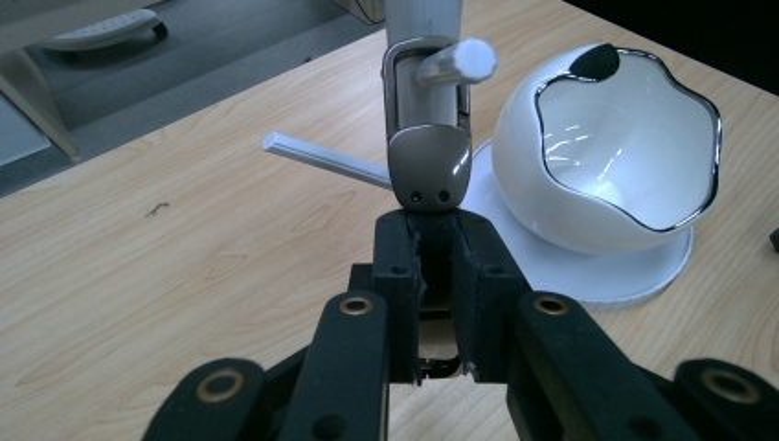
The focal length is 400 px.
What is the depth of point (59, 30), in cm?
102.5
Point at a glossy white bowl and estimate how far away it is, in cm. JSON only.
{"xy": [610, 173], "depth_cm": 29.9}
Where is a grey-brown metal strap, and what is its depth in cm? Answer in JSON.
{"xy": [423, 153], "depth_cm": 10.8}
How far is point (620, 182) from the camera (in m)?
0.29
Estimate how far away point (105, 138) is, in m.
1.34
